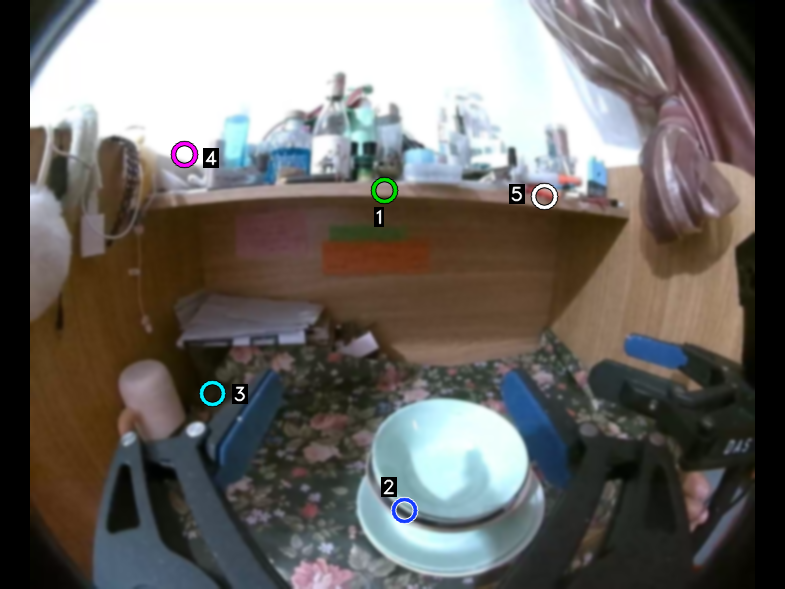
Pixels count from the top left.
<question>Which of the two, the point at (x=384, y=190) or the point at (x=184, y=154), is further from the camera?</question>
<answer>point at (x=184, y=154)</answer>
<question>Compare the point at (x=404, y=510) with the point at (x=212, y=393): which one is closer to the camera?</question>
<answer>point at (x=404, y=510)</answer>
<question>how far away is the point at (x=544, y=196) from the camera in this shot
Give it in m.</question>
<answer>0.309</answer>
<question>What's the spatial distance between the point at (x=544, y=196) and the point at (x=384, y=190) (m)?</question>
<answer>0.209</answer>
